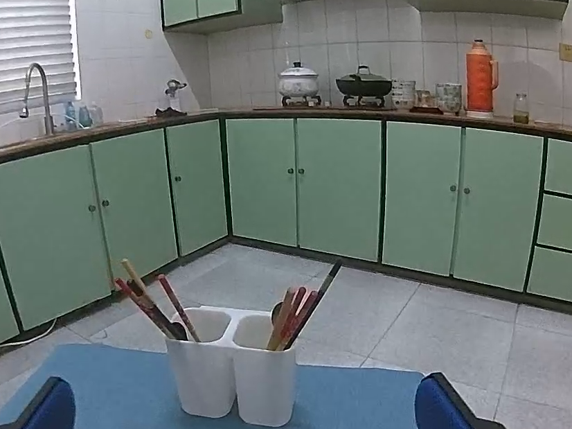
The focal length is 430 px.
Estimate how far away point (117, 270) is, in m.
1.888
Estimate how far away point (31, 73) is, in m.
1.629
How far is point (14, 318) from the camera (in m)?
1.516
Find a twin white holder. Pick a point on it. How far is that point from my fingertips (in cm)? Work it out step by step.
Where the fingertips would meet: pixel (248, 373), depth ≈ 12.9 cm
Twin white holder: pixel (219, 367), depth ≈ 46.7 cm
Forward = object depth − fingertip depth = 46.7 − 12.9 = 33.8 cm
Right of the fingertips ≈ -3.0 cm
Down from the fingertips ≈ 8.8 cm
Total distance = √(forward² + right² + down²) = √(33.8² + (-3.0)² + 8.8²) = 35.1 cm
